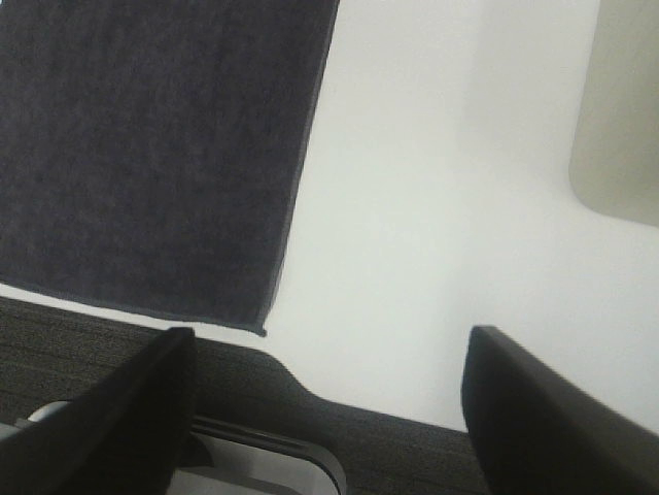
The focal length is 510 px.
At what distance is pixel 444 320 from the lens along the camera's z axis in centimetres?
38.1

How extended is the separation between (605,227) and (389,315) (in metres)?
0.171

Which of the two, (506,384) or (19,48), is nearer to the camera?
(506,384)

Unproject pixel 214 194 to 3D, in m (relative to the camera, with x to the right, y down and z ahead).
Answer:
(-0.094, -0.029, 0.421)

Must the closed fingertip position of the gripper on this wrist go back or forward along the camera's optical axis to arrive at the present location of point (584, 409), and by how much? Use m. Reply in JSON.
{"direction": "back", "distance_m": 0.038}

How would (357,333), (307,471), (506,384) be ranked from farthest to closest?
1. (307,471)
2. (357,333)
3. (506,384)

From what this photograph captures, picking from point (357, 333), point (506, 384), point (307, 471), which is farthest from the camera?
point (307, 471)

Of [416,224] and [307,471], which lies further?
[307,471]

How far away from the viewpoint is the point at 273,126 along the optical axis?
0.428 meters

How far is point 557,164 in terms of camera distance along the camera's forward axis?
397mm

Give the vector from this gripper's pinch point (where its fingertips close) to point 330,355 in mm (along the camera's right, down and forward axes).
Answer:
(0, 62, 264)

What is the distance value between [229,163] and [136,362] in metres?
0.341

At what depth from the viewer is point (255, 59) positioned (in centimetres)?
44.1

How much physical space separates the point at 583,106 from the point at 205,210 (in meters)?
0.301

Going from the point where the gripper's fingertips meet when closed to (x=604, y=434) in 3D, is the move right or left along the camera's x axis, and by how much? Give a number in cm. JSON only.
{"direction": "right", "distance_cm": 4.0}

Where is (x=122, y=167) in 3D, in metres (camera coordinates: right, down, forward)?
(-0.174, -0.052, 0.435)

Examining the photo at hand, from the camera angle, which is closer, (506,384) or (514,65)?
(506,384)

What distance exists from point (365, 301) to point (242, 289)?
9.5 centimetres

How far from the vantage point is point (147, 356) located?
0.327 feet

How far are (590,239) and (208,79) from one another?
0.330 metres

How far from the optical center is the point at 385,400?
0.373 meters

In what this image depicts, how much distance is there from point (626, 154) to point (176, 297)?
0.324 meters

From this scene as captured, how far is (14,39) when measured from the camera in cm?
47.3

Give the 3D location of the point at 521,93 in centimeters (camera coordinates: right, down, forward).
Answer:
(15.3, -10.9, 41.3)

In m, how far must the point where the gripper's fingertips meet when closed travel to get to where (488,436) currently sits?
0.037

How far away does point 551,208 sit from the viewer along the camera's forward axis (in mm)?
390

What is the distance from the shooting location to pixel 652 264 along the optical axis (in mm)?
373
